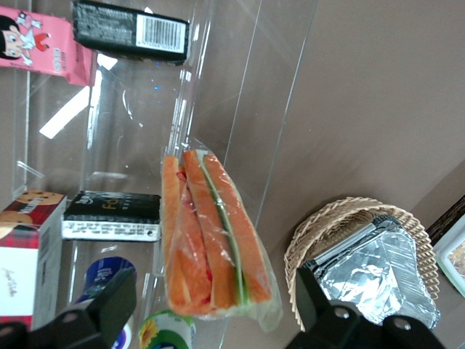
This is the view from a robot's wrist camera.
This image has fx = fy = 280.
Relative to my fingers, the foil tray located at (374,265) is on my right.
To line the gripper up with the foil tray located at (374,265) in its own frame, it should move 0.219 m right and 0.116 m down.
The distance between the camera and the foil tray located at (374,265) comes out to 0.421 m.
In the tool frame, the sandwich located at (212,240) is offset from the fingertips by 0.003 m left, 0.018 m up and 0.000 m forward.
